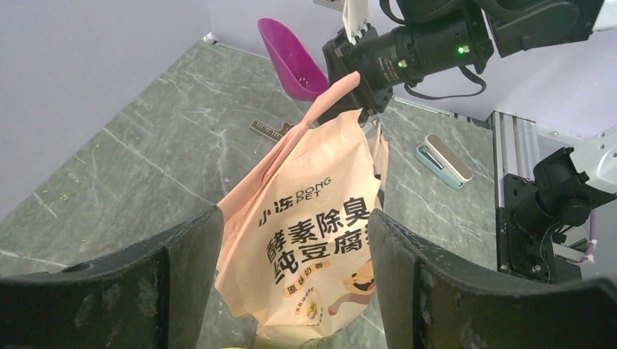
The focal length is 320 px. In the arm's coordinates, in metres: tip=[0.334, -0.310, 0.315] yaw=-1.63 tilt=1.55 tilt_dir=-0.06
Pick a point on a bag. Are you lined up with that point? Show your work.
Bag: pixel (296, 281)
Going straight down, the gripper lands at: (283, 308)
Gap right in the image ≈ 0.010 m
Gap up in the image ≈ 0.021 m
Image right, in the arm's axes = (cos(yaw), sin(yaw)) = (cos(-1.63), sin(-1.63)) = (-0.059, -0.998)
Image up, in the arm's axes = (-sin(yaw), cos(yaw)) = (0.998, -0.059)
Move = gap right × image right + gap up × image up = 0.010 × (-0.059, -0.998) + 0.021 × (0.998, -0.059) = (0.020, -0.011) m
New position = tip + move = (0.334, -0.310) + (0.020, -0.011) = (0.354, -0.321) m
Length of the move = √(0.020² + (-0.011)²) = 0.023 m
Lined up (within 0.02 m)? 0.023 ≥ 0.02, so no
